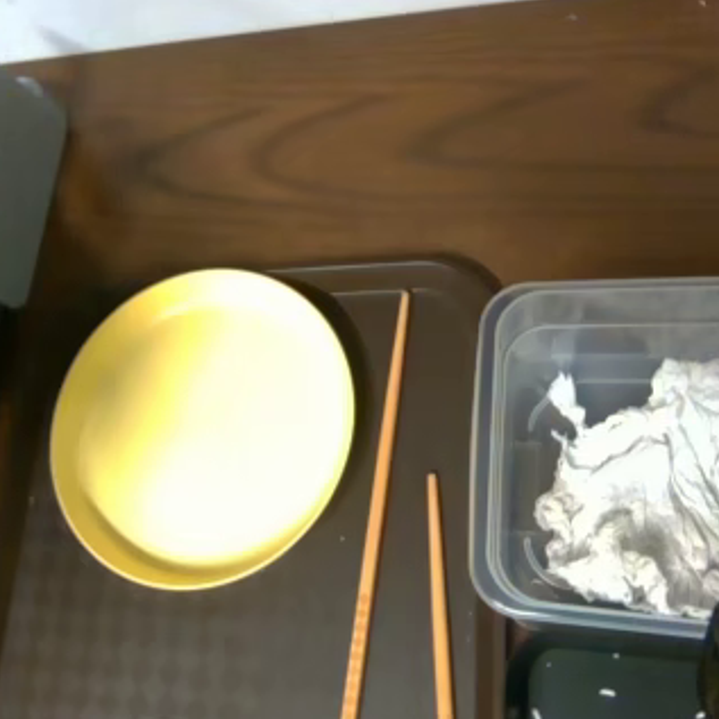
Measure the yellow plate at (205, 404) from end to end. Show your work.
Physical size ≈ 18.5 cm
Edges: (201, 273), (201, 586)
Size in pixels = 586 − 273 = 313 px
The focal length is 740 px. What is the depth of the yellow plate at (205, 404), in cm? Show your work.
Depth = focal length × physical size ÷ size in pixels = 740 × 18.5 ÷ 313 = 43.7 cm
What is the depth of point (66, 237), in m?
0.51
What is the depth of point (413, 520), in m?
0.38
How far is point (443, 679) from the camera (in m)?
0.35
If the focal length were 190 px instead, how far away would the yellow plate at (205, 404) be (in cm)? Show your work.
Depth = focal length × physical size ÷ size in pixels = 190 × 18.5 ÷ 313 = 11.2 cm
